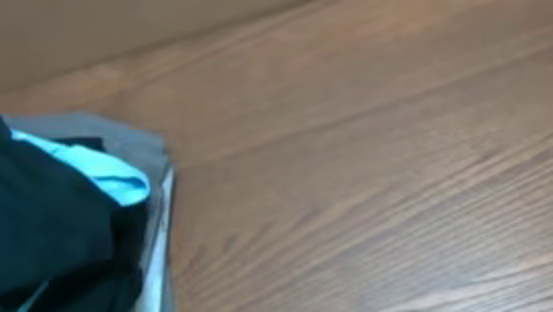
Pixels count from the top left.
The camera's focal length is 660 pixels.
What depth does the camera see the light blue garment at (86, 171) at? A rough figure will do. About 562 millimetres.
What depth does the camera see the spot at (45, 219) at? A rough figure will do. About 487 millimetres.
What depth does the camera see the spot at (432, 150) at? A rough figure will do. About 648 millimetres.
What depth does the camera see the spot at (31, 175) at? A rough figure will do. About 514 millimetres.
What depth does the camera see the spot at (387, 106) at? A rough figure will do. About 685 millimetres.
